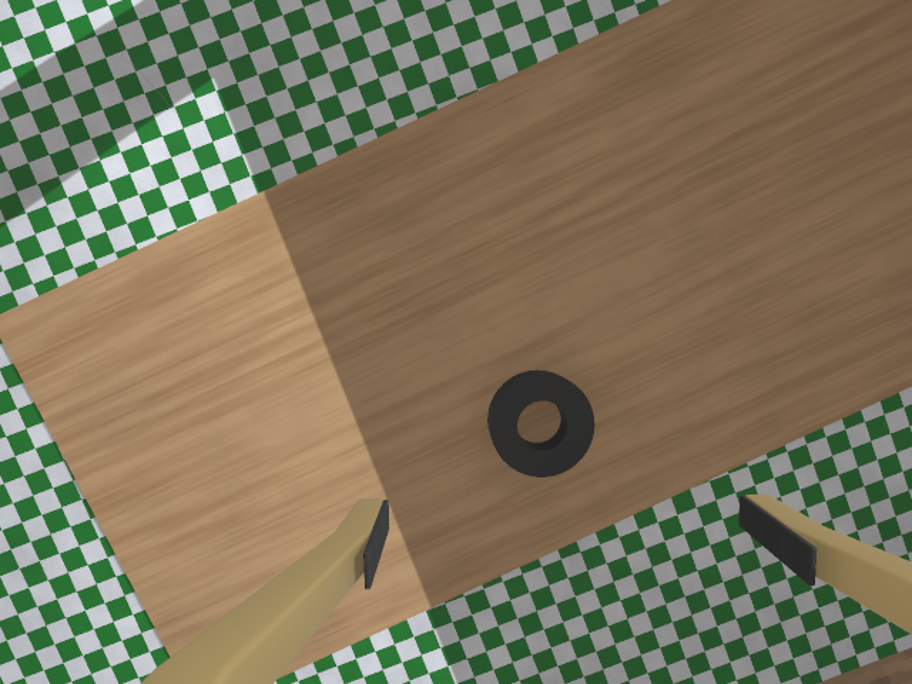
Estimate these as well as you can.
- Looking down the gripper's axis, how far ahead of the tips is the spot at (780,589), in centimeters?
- Roughly 19.3cm
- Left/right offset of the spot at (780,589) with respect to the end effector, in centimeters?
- 19.3cm right
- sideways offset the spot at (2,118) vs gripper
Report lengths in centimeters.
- 32.3cm left
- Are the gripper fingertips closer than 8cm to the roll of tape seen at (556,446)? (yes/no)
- No
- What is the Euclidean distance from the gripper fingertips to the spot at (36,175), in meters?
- Roughly 0.381m
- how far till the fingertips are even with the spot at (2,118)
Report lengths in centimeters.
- Roughly 18.4cm
